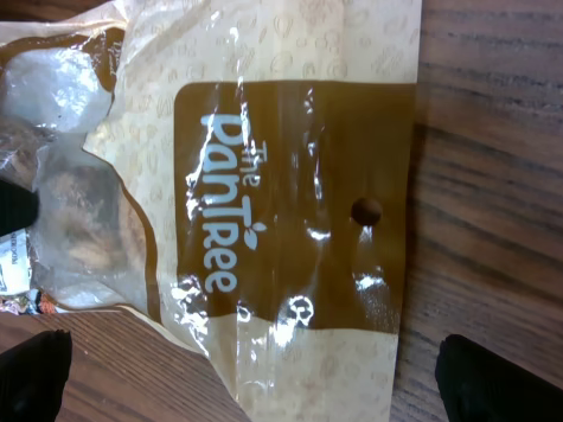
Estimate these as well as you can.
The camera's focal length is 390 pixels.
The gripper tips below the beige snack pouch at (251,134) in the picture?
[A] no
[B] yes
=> [B]
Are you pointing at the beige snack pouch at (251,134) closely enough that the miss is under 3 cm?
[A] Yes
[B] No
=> [B]
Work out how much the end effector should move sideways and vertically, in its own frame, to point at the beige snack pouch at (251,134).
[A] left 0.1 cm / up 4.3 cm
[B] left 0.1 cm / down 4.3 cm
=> [A]
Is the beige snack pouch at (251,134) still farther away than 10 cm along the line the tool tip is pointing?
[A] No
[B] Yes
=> [A]
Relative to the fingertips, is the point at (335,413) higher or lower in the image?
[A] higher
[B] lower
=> [B]
